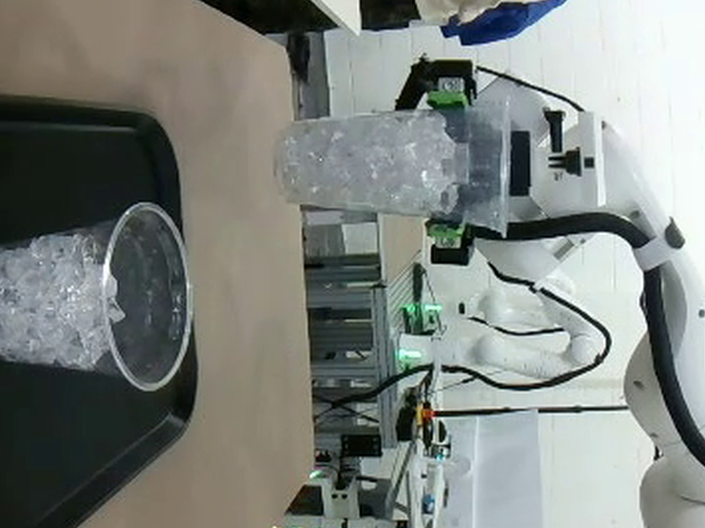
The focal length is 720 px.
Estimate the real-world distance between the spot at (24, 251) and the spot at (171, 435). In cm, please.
26.1cm
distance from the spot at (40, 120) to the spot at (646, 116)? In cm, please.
352.6cm
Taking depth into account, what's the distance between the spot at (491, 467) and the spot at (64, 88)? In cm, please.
236.6cm
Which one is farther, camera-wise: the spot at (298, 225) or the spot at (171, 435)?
The spot at (298, 225)
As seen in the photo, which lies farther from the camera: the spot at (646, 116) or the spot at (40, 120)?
The spot at (646, 116)
